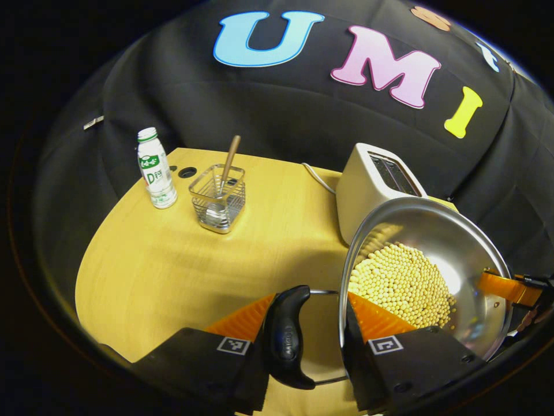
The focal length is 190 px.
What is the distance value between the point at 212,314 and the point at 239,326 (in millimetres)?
207

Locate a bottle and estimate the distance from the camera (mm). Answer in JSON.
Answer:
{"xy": [154, 169], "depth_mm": 307}

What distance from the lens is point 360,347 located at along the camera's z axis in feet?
0.180

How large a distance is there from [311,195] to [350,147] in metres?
0.321

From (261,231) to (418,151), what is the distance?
71.3 cm

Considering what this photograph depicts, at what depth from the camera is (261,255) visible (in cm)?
33.0

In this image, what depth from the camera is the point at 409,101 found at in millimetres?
423

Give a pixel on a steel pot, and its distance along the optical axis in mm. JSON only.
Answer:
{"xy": [431, 242], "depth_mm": 188}

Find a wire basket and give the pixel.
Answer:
(217, 199)

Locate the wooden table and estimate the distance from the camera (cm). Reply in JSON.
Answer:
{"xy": [171, 271], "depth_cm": 27.6}

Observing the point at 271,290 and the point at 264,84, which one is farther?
the point at 264,84

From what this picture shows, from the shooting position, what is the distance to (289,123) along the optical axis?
1.913ft

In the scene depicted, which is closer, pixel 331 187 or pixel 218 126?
pixel 331 187

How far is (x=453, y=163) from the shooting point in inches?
21.88

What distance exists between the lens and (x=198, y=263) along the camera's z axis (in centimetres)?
30.1

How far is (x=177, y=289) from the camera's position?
0.254 meters

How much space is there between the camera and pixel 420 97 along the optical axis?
0.393 m

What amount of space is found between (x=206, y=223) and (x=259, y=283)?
16.5 centimetres

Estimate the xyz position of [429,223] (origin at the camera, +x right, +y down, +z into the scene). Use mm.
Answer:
(195, 23, 178)

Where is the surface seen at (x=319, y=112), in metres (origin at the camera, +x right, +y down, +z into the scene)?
(0.129, -0.369, 0.537)

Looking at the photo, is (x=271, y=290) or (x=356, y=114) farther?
(x=356, y=114)
